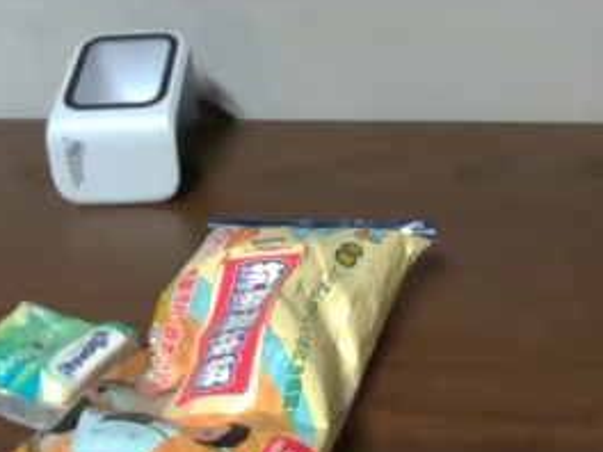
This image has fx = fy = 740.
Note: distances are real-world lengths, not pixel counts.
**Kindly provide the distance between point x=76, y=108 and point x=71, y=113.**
The straight-line distance between point x=76, y=108 and point x=71, y=113 is 6 mm.

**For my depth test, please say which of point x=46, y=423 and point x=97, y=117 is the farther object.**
In this photo, of point x=46, y=423 and point x=97, y=117, the more distant one is point x=97, y=117.

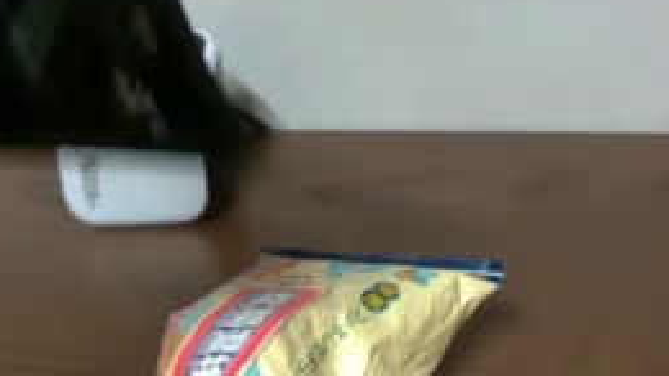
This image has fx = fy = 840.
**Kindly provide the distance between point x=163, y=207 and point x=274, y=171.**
The straight-line distance between point x=163, y=207 and point x=274, y=171 is 92 mm.

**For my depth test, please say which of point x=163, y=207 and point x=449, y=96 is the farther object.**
In this photo, of point x=163, y=207 and point x=449, y=96, the more distant one is point x=449, y=96.

